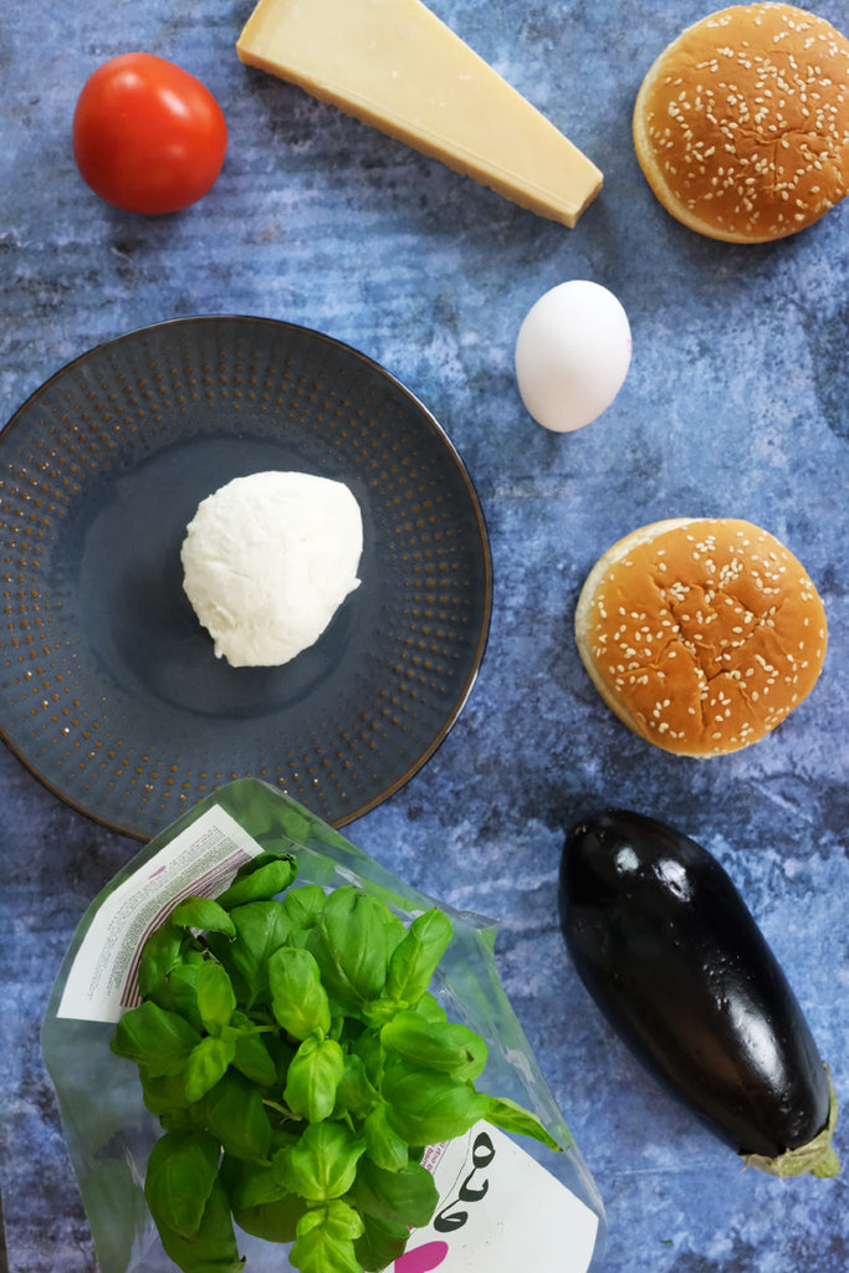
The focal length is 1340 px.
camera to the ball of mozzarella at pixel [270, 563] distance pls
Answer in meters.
Around 0.49m
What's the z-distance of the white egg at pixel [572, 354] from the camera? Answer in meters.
Around 0.50m
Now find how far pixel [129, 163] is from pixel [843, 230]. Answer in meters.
Around 0.29m
